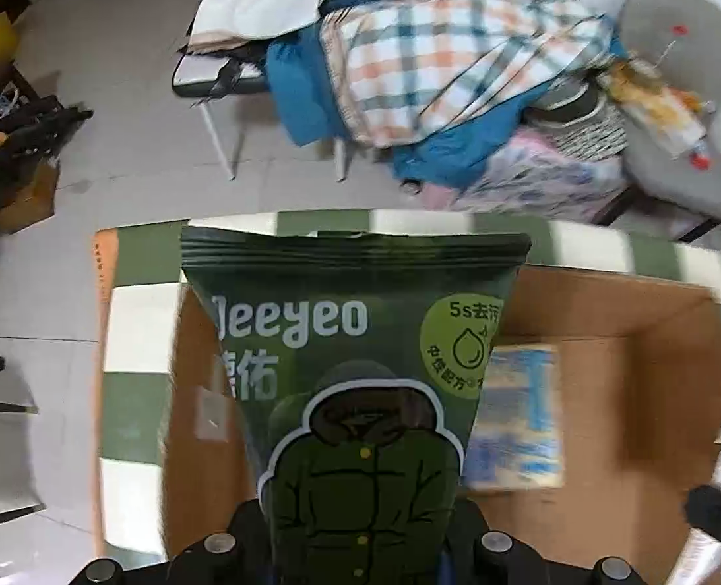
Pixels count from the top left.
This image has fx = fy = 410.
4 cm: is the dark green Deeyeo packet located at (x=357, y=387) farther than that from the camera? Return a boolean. true
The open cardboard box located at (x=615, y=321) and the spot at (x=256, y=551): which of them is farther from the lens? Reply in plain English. Looks like the open cardboard box located at (x=615, y=321).
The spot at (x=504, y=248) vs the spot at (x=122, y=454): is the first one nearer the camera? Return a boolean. true
